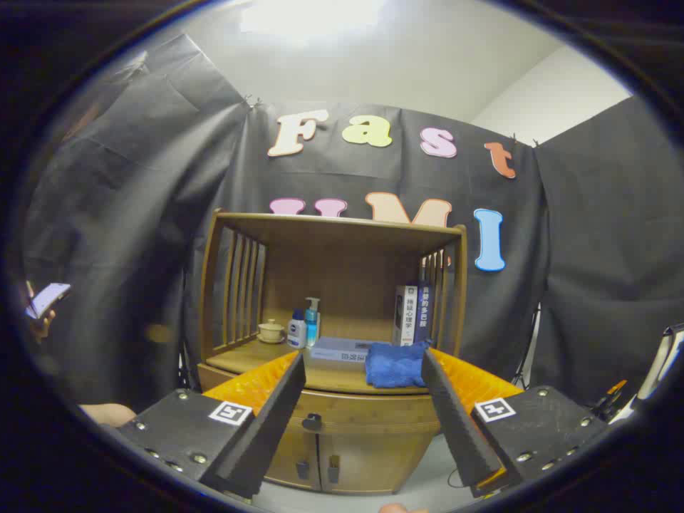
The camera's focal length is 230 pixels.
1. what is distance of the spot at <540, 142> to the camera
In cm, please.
~109.9 centimetres.
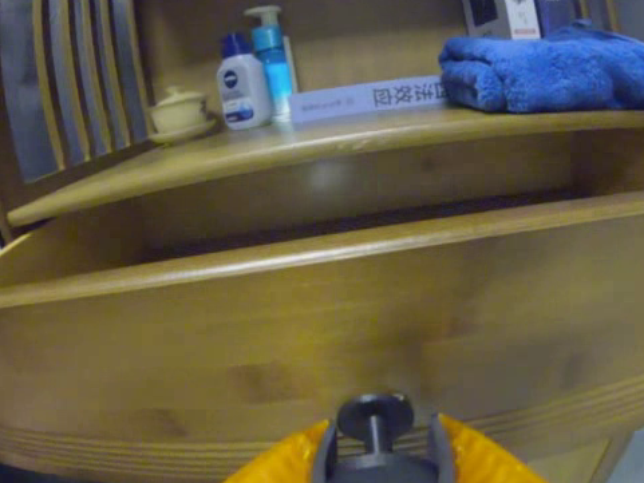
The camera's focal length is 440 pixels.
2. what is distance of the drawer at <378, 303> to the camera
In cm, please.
~13.8 centimetres.
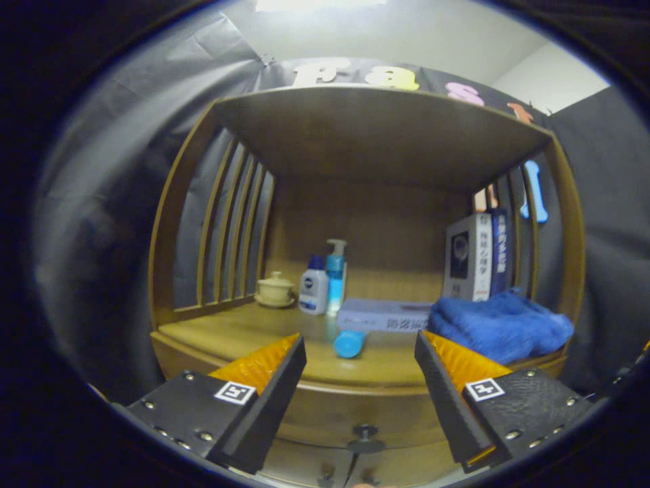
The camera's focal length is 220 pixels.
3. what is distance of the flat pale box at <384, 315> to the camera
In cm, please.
~34.2 centimetres.
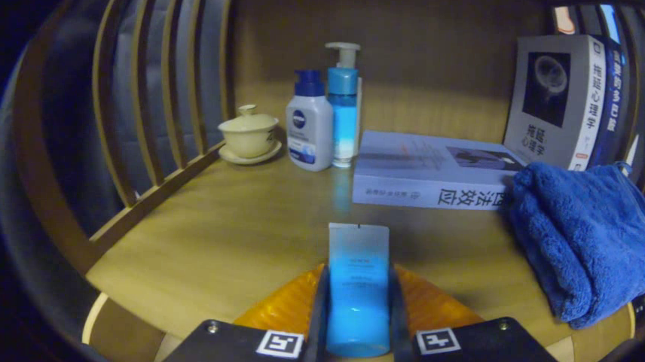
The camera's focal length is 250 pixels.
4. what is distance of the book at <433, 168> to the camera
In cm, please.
~23.8 centimetres.
